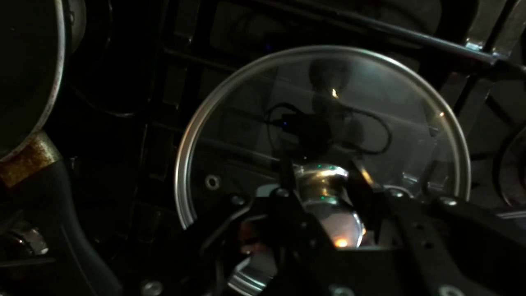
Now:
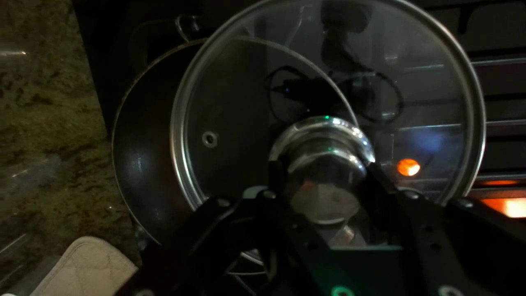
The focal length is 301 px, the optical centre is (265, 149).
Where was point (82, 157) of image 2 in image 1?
out of view
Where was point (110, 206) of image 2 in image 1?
out of view
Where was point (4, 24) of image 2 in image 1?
out of view
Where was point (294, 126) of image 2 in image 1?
moved
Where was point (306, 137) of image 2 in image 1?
moved
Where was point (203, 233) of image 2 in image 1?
on the gripper
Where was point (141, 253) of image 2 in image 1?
out of view
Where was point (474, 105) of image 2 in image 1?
moved
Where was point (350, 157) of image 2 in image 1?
moved
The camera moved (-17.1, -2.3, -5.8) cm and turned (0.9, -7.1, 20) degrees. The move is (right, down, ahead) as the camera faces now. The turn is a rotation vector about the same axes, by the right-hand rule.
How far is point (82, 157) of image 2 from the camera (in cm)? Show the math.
Match in image 1: out of view, so can't triangulate
Depth by eye: about 36.1 cm
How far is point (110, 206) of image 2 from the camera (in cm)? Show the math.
Match in image 1: out of view, so can't triangulate
Depth by eye: about 37.9 cm
